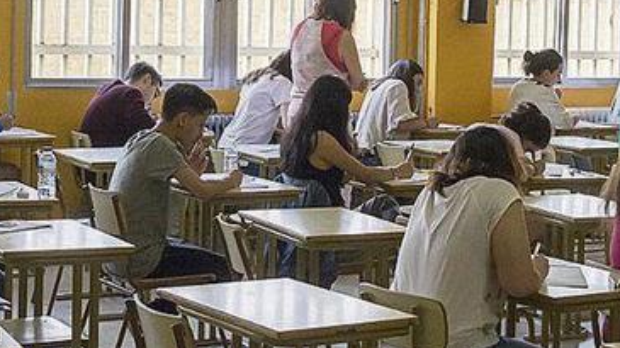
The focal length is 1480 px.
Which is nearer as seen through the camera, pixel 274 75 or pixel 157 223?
pixel 157 223

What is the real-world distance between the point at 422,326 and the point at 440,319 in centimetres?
6

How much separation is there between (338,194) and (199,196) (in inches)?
32.1

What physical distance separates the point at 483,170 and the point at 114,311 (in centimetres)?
352

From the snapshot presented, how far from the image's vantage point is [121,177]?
6.22m

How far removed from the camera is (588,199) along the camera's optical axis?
6.66 m

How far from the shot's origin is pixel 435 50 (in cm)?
1088

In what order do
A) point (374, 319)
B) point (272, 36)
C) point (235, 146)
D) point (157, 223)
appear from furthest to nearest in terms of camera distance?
point (272, 36) > point (235, 146) > point (157, 223) > point (374, 319)

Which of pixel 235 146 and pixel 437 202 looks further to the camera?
pixel 235 146

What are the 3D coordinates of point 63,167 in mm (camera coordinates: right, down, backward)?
(-1560, -44, -9425)

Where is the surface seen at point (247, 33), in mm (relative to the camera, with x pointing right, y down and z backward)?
(-447, -1003, -10517)

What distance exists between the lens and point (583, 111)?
11819mm

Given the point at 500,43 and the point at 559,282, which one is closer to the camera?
the point at 559,282

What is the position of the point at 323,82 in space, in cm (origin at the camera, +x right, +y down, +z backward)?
(6, -42, -676)

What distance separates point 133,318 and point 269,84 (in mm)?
4374

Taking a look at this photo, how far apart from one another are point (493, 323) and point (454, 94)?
21.8 ft

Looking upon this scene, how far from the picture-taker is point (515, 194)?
4418 mm

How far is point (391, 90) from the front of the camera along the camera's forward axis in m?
8.96

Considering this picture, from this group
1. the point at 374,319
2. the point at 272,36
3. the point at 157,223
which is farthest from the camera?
the point at 272,36

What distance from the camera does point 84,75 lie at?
10005 mm

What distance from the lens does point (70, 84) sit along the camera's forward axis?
9.88 metres

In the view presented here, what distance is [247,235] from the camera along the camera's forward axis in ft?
18.9

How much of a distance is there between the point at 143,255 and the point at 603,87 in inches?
270
